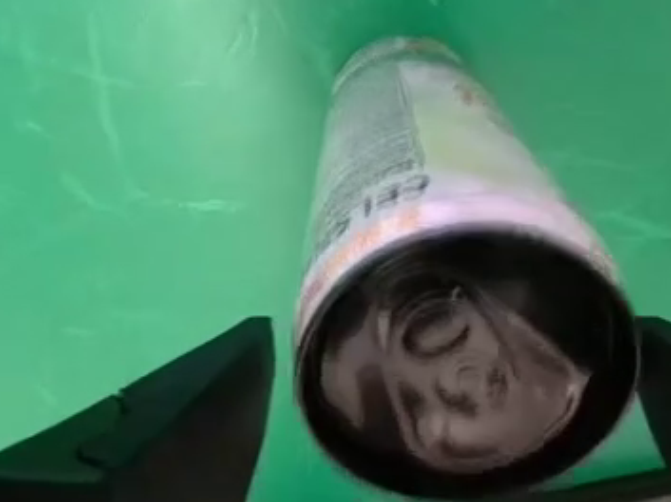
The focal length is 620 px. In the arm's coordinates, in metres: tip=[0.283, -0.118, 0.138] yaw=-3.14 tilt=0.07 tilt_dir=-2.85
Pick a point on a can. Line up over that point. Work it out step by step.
Can: pixel (470, 348)
Spot straight below the gripper: (453, 347)
Gap right in the picture ~ 0.001 m
Gap up in the picture ~ 0.006 m
Picture right, in the arm's axes = (cos(yaw), sin(yaw)) = (cos(-3.14), sin(-3.14)) = (-1.000, -0.002)
Picture up, in the arm's axes = (-sin(yaw), cos(yaw)) = (0.002, -1.000)
Move = gap right * picture right + gap up * picture up = 0.001 * (-1.000, -0.002) + 0.006 * (0.002, -1.000) = (-0.001, -0.006) m
Goal = tip + move = (0.283, -0.118) + (-0.001, -0.006) = (0.282, -0.124) m
Distance to move = sqrt((-0.001)**2 + (-0.006)**2) = 0.006 m
Lined up already (within 0.02 m)? 0.006 < 0.02, so yes
